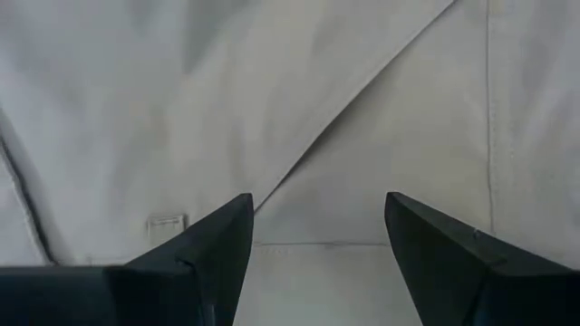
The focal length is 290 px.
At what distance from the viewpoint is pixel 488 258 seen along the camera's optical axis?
0.200 feet

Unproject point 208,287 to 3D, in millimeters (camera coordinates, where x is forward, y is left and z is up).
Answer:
(65, 18, -28)

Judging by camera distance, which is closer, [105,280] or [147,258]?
[105,280]

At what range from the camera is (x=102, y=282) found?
34 mm

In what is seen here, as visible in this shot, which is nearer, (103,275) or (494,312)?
(103,275)

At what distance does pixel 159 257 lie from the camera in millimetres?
61

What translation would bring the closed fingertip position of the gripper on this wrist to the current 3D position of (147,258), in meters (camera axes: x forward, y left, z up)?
(-0.048, 0.040, -0.001)

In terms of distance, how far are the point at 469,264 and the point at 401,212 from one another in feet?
0.10

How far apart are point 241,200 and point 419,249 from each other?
0.06 metres

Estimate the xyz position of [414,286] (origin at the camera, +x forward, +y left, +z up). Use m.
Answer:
(0.086, -0.037, -0.036)

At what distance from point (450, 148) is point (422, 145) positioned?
0.036ft

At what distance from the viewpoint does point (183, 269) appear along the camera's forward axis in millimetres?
56

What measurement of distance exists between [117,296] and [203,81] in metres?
0.11

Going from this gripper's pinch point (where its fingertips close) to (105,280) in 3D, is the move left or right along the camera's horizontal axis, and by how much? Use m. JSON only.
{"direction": "left", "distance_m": 0.032}

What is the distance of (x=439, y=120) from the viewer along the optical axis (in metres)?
0.11

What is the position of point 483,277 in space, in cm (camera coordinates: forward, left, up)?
(6.0, -4.0, -2.3)

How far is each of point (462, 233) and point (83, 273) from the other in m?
0.08

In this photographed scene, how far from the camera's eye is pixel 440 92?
0.376 feet

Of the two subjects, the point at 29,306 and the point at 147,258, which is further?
the point at 147,258

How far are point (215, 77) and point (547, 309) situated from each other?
0.413ft

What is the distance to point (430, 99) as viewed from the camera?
11.4 centimetres

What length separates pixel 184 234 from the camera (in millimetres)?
72

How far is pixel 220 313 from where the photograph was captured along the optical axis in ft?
0.24

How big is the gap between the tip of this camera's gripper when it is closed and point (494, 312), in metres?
0.06
